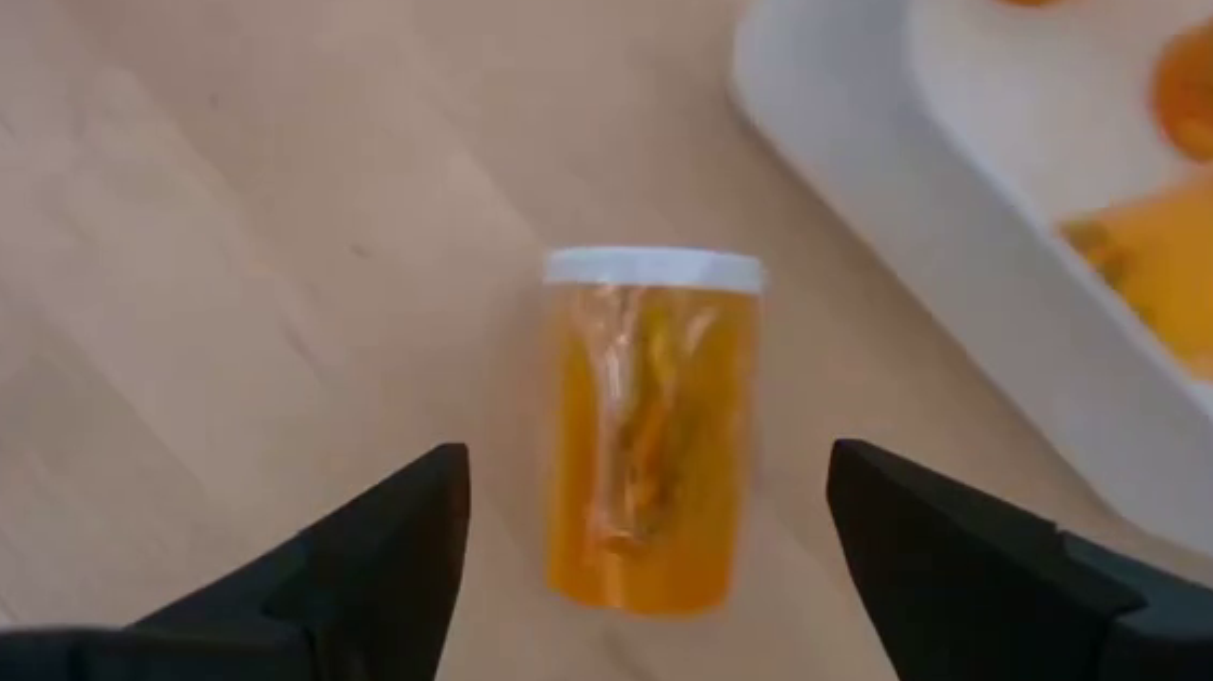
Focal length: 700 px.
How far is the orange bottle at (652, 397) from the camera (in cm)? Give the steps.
Actual size ≈ 6.7 cm
Opposite edges: (652, 247), (652, 612)
Size in the image = 612 − 247 = 365 px
Depth = focal length × actual size ÷ size in the image = 700 × 6.7 ÷ 365 = 12.8 cm
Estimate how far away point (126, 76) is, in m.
0.154
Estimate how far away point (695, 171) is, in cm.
17.0
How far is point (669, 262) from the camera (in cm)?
12.6
